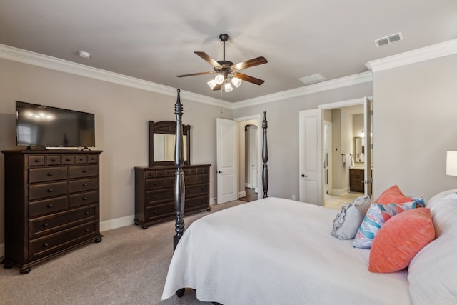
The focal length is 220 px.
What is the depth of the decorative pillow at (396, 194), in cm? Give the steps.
Edge pixels: (374, 200), (412, 199)
Physical size: about 32.6 cm
Size in the image = sqrt((412 - 374)^2 + (200 - 199)^2) = 38 px
Depth = focal length * physical size / size in the image = 220 * 32.6 / 38 = 188.7 cm
